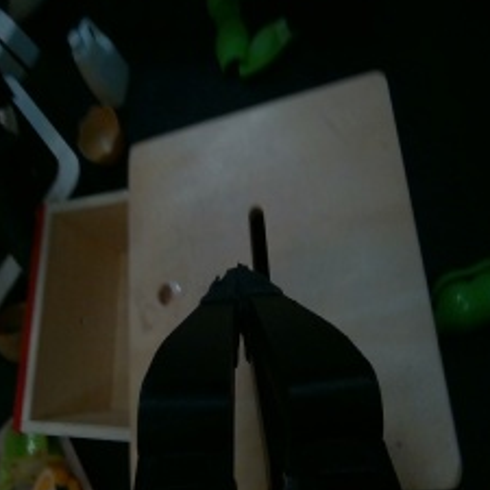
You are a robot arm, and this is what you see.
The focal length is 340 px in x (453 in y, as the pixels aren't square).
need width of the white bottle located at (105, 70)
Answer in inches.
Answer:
approx. 1.4 in
